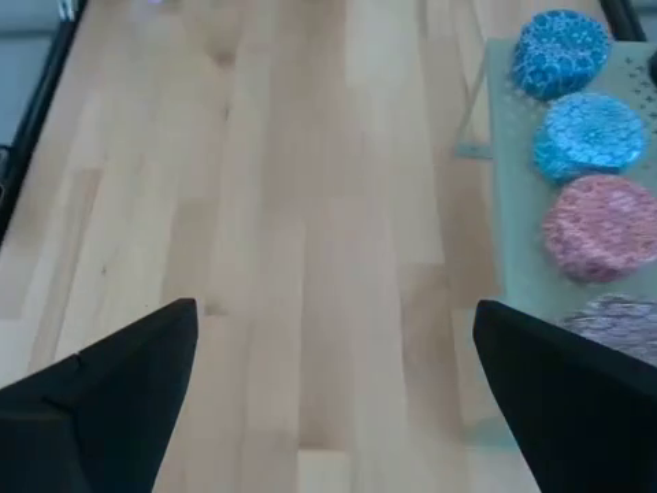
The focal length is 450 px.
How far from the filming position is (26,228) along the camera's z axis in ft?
1.519

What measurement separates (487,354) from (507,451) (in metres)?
0.327

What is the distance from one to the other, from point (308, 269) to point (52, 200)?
30.1cm

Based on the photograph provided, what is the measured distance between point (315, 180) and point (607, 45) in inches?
10.82

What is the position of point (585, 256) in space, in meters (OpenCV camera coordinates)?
(0.147, 0.006, 0.264)

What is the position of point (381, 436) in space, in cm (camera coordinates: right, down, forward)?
(4.4, 16.0, 38.0)

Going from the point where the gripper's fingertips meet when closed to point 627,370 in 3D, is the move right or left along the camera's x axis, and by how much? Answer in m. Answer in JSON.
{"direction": "right", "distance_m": 0.044}

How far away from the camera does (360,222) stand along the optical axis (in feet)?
1.525

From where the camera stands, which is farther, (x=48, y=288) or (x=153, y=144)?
(x=153, y=144)

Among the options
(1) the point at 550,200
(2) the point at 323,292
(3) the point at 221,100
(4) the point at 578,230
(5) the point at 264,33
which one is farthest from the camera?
(5) the point at 264,33

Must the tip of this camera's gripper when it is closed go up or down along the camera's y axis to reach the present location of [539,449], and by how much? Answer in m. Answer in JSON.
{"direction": "down", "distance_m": 0.020}

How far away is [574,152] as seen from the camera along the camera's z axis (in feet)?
0.957

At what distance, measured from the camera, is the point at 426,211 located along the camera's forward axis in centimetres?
47.0

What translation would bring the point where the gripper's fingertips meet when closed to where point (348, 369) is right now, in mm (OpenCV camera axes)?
(14, 92, 293)

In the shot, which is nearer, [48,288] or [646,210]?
[646,210]

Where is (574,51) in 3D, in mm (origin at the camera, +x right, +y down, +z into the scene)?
(174, -139, 325)

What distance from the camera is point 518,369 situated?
0.091 metres

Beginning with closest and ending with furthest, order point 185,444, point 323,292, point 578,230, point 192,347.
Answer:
1. point 192,347
2. point 578,230
3. point 185,444
4. point 323,292

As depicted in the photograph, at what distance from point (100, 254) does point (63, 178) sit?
11.4cm

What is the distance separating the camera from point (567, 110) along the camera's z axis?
0.305 meters

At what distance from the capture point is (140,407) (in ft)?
0.248

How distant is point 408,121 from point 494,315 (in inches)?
17.77

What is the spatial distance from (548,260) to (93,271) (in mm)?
411

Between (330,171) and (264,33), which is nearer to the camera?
(330,171)

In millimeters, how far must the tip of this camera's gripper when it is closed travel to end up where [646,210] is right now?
247

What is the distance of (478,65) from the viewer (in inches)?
21.81

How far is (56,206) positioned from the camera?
474 mm
